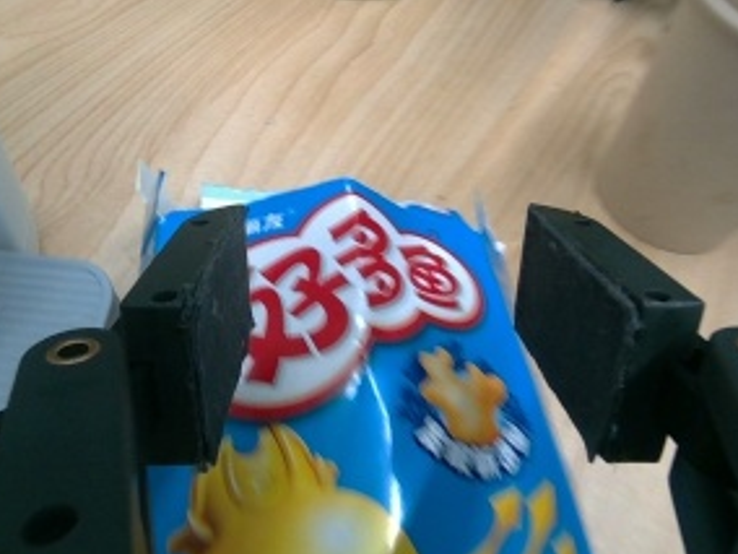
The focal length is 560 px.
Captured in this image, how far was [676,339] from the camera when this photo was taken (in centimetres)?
7.6

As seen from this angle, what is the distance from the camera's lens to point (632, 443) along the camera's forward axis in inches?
3.22

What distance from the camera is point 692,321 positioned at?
0.075m

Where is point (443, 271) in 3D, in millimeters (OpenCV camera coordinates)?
(18, -1, 141)

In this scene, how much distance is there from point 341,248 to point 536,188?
11.7 cm

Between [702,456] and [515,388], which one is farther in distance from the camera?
[515,388]

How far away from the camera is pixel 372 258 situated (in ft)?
0.427

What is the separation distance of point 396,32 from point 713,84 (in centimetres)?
14.9

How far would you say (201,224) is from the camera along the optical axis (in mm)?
95

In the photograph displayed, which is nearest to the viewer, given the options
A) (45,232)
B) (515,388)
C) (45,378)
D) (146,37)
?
(45,378)

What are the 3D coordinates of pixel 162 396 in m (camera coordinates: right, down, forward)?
(-0.028, 0.016, 0.075)

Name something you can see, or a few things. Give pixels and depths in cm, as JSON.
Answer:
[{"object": "bag", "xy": [383, 383], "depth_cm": 11.5}]

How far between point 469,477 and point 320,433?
2.9 cm

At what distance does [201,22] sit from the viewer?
253 mm

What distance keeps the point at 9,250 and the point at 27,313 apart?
0.078 feet

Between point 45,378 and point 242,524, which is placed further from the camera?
point 242,524

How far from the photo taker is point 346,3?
27.7cm

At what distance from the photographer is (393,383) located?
0.116 m
